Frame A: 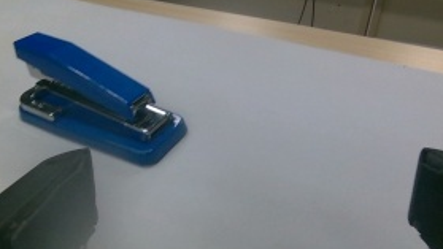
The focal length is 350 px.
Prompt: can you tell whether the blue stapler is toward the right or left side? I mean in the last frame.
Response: left

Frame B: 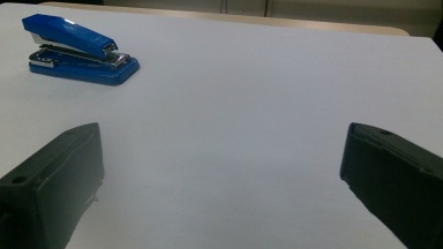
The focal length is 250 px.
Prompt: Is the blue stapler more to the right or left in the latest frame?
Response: left

